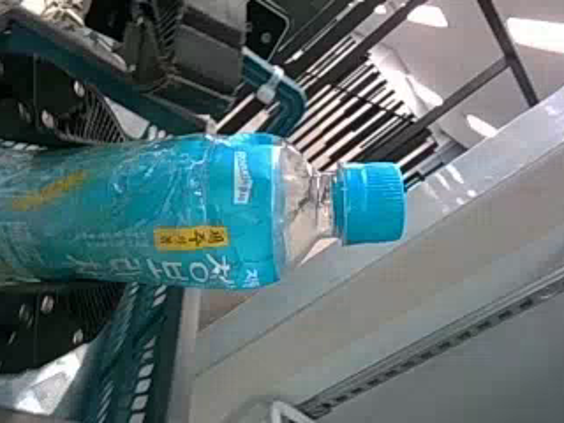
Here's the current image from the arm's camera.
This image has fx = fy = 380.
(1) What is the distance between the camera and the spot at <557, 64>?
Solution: 3033 millimetres
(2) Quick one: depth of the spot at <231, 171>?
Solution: 113 millimetres
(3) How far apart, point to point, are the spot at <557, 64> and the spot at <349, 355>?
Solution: 3628 millimetres
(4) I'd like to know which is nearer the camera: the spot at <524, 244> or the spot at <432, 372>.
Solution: the spot at <524, 244>
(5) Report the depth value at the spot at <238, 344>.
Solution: 258 millimetres
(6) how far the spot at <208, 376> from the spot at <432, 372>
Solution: 161 millimetres
